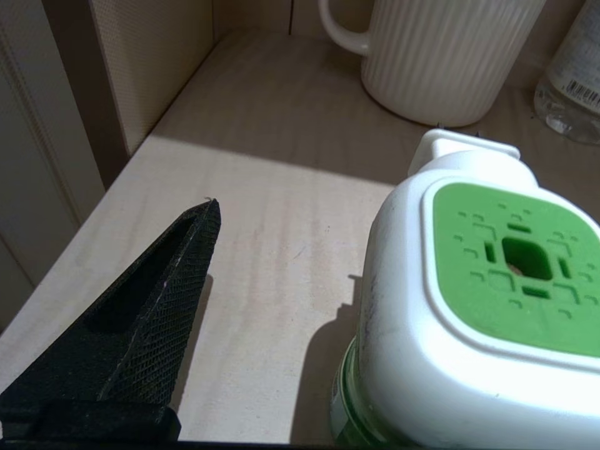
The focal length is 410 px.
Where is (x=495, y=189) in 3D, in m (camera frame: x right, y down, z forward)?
(0.040, -0.007, 0.080)

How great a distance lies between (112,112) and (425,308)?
155mm

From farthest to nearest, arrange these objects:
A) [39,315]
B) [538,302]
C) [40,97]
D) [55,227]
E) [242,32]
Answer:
[55,227] → [40,97] → [242,32] → [39,315] → [538,302]

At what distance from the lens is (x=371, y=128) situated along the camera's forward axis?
0.227 m

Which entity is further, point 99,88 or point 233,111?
point 233,111

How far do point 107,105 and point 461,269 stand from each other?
0.156m

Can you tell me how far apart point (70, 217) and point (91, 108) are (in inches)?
17.56

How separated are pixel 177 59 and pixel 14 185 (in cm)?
41.4

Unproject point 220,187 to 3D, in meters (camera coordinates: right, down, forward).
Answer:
(-0.034, -0.016, 0.179)

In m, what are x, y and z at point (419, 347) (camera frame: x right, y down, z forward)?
(0.018, 0.019, 0.060)

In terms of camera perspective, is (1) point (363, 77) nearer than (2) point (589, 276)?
No

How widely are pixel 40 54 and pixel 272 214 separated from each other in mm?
324

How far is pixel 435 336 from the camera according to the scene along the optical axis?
60mm

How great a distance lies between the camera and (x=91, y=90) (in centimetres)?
16.6

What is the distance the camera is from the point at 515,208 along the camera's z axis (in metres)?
0.076

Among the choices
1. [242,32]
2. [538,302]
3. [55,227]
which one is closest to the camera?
[538,302]

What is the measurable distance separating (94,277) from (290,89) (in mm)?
152

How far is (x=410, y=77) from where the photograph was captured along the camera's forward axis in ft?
0.727

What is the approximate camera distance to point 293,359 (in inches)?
5.19

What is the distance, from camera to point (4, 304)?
30.82 inches

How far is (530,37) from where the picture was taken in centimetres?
26.0

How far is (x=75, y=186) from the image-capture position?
515 mm

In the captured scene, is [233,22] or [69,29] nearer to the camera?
[69,29]
